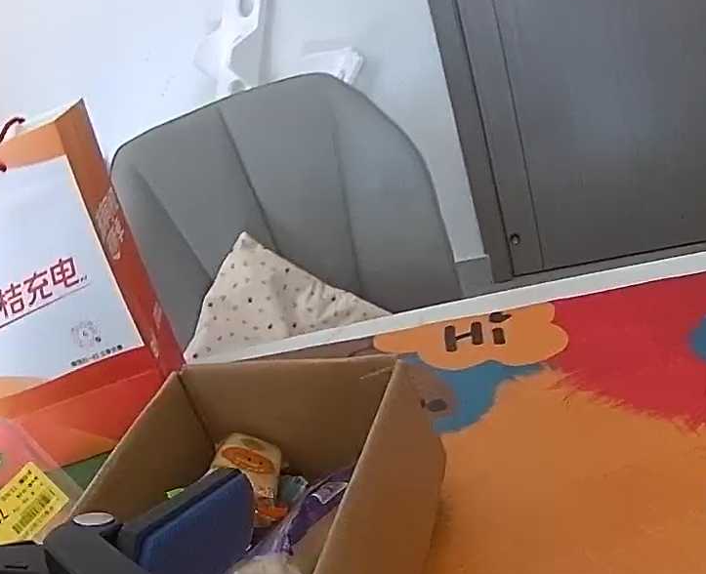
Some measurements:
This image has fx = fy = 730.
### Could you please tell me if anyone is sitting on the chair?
No, nobody is sitting on the chair.

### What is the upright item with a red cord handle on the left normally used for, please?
Carrying goods or gifts

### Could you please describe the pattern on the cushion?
The cushion is pale with small dark spots scattered over it.

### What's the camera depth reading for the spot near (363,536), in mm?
303 mm

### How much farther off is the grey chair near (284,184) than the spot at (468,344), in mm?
488 mm

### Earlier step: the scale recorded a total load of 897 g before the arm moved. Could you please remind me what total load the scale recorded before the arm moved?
The scale recorded a total load of 897 g.

